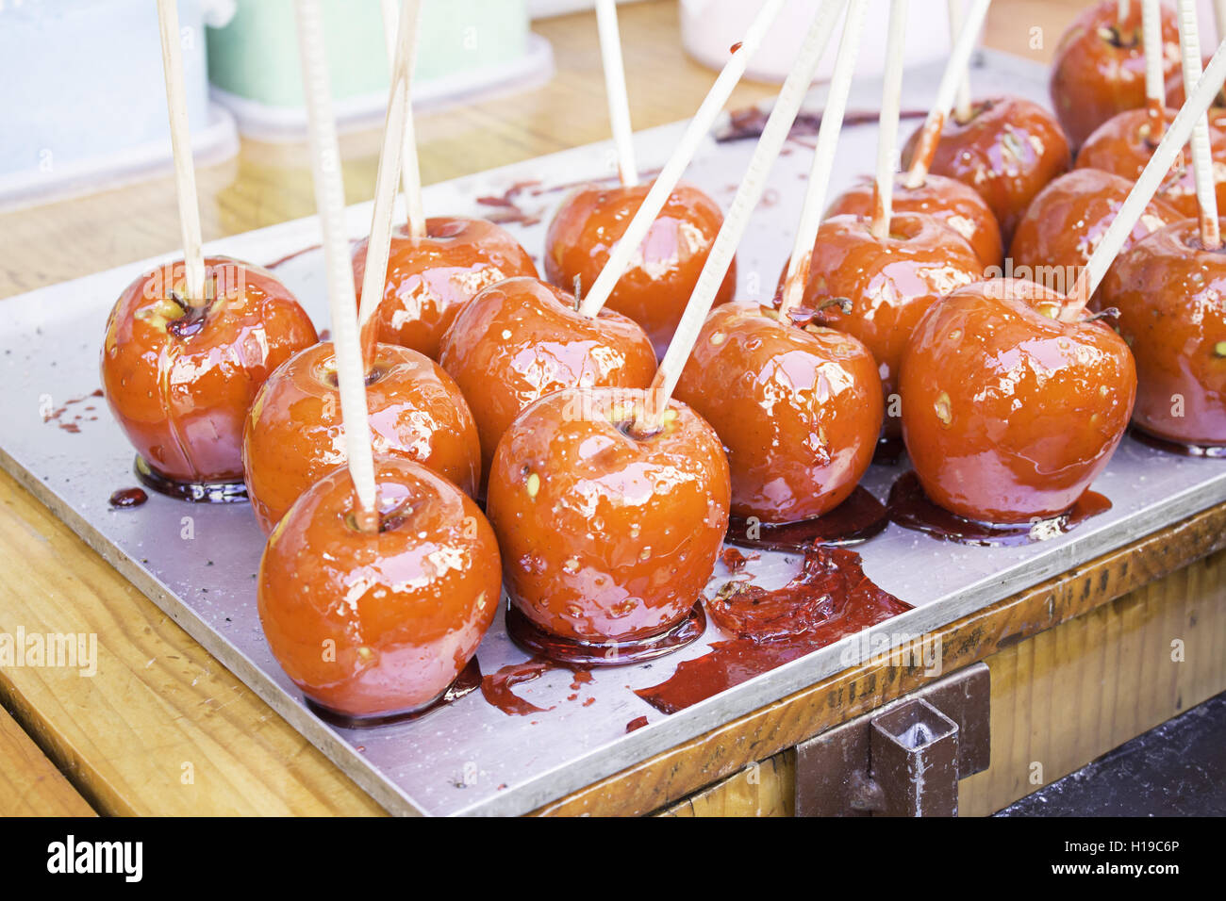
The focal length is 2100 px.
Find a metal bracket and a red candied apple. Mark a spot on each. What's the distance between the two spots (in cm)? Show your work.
Metal bracket: at (899, 754), depth ~ 62.5 cm
Red candied apple: at (379, 592), depth ~ 57.0 cm
Gap in the image plane ~ 15.7 cm
Depth gap = 62.5 - 57.0 = 5.5 cm
Total distance = sqrt(gap in the image plane**2 + depth gap**2) = sqrt(15.7**2 + 5.5**2) = 16.6 cm
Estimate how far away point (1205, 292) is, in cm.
69.7
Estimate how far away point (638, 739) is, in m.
0.583
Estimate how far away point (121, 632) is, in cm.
64.7
